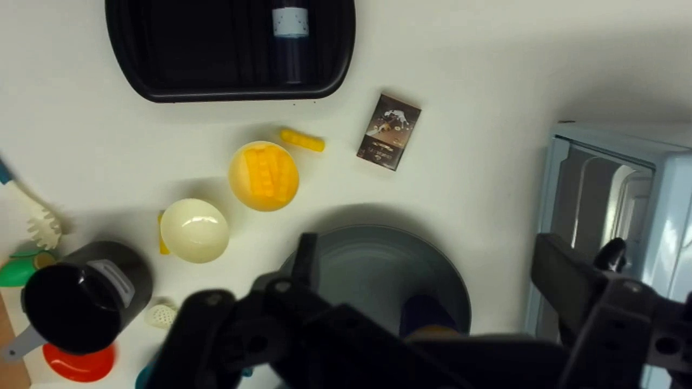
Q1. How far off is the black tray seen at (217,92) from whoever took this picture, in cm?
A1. 42.8

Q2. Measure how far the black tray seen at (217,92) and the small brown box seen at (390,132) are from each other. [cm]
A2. 19.2

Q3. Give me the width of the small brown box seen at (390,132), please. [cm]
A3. 4.8

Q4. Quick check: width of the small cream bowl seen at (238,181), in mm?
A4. 78

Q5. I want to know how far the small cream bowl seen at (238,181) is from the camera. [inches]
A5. 17.5

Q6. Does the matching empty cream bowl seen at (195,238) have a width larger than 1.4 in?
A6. yes

